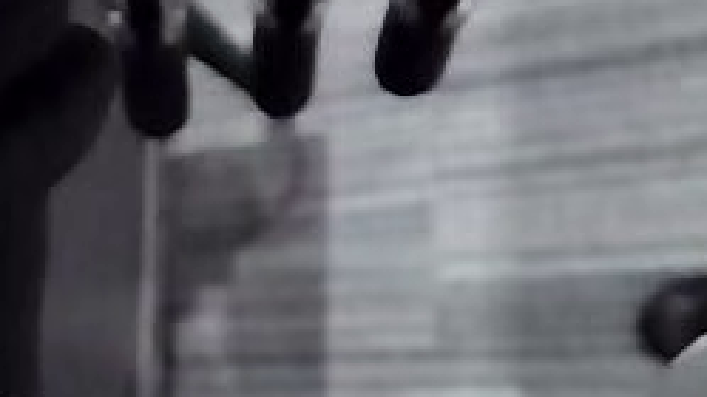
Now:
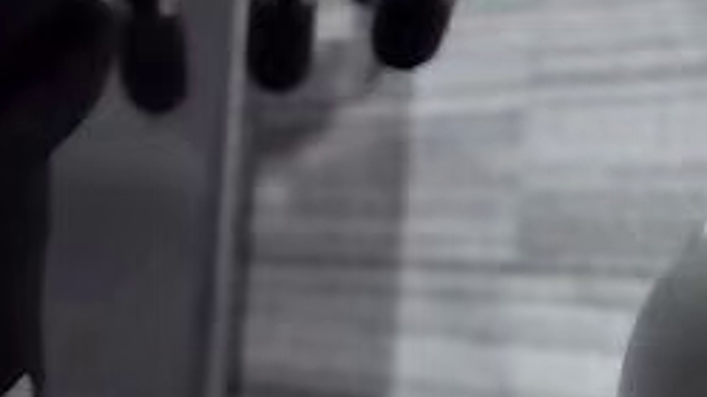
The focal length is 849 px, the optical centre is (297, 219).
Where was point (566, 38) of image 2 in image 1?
[466, 133]
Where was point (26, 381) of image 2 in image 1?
on the gripper
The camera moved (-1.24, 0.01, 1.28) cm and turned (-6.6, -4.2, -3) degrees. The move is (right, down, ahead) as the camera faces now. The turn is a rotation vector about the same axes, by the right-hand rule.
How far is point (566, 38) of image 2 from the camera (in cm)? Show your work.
In image 1: (466, 133)
Lens distortion: small
Corrected for the turn = (466, 133) rotated by (6.6, 4.2, 3) degrees = (543, 41)
Disparity in x = 543 - 566 = -23 px
Pixels from centre = 543 - 297 = 246 px
Depth = (focal length · move right - pixels from centre · move ahead) / disparity = (849 · (-1.24) - 246 · 1.28) / (-23) = (-1052.76 - 314.88) / (-23) = -1367.64 / (-23) = 59.5 cm
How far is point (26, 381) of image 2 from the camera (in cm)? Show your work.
In image 1: it moves with the camera, so can't triangulate
Estimated depth ≈ 8.4 cm
